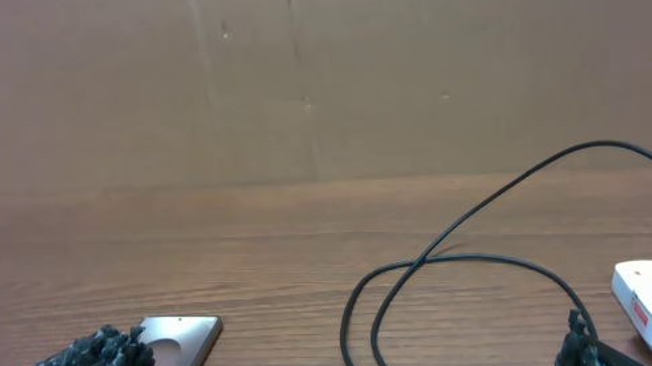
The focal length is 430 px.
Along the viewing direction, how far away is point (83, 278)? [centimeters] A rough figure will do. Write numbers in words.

Fifty centimetres.

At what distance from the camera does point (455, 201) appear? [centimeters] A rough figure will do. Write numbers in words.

Fifty-three centimetres.

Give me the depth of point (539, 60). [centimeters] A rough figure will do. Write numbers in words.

Fifty-three centimetres.

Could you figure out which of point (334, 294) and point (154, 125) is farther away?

Point (154, 125).

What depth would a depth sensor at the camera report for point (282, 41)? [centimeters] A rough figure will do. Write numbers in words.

Fifty-nine centimetres.

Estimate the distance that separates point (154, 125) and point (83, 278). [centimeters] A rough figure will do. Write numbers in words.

Twenty-seven centimetres.

